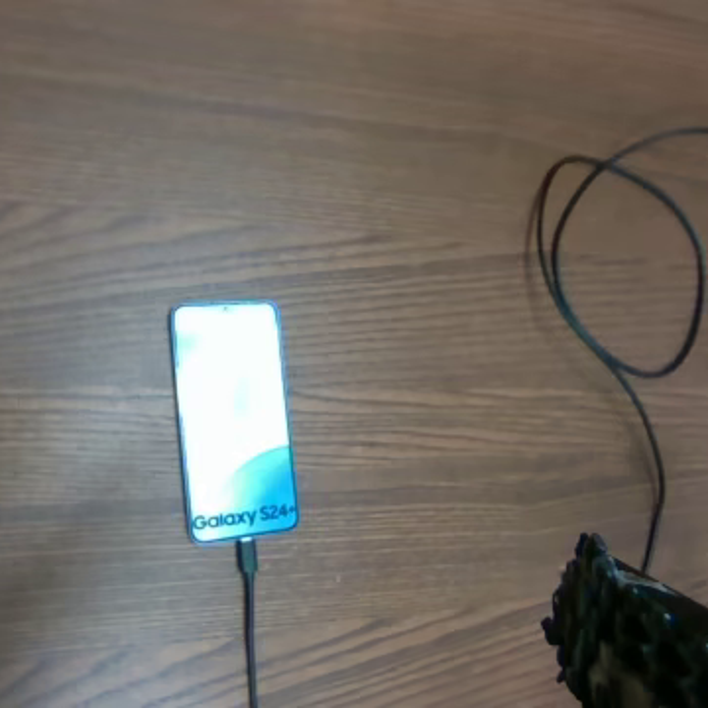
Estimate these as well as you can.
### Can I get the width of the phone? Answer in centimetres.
7.3

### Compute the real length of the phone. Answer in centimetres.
15.7

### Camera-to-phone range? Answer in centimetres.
43.6

